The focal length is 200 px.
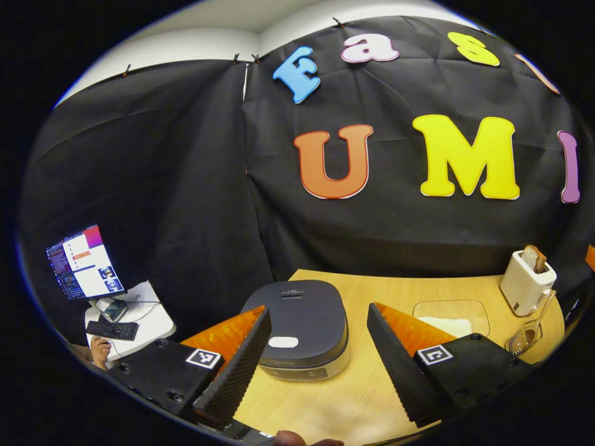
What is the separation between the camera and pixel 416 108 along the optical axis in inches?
15.85

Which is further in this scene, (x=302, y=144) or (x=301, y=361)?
(x=302, y=144)

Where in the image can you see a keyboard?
[111,330]

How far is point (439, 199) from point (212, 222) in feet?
2.906

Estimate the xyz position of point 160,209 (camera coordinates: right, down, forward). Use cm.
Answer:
(-60.2, -6.9, 70.2)

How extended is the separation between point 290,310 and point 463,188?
567 mm

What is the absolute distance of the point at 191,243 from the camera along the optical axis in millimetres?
797

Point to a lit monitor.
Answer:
[83, 264]

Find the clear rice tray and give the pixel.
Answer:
(452,316)

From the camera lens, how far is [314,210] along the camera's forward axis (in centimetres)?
74.0

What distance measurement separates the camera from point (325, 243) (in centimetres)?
75.2

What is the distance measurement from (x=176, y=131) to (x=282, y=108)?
49.8 centimetres

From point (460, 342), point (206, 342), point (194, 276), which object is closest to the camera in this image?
point (460, 342)

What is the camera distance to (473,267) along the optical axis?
459 mm

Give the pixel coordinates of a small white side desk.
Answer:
[139, 315]

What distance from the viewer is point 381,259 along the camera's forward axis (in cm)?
64.5

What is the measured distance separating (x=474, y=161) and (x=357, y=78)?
1.635ft

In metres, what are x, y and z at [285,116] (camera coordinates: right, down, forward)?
(-0.068, -0.531, 0.747)

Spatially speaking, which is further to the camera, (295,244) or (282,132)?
(295,244)

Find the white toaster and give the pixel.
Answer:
[526,286]

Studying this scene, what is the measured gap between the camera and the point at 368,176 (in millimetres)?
594

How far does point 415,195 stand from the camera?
51.0cm

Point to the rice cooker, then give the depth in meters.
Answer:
(304, 324), 0.294 meters
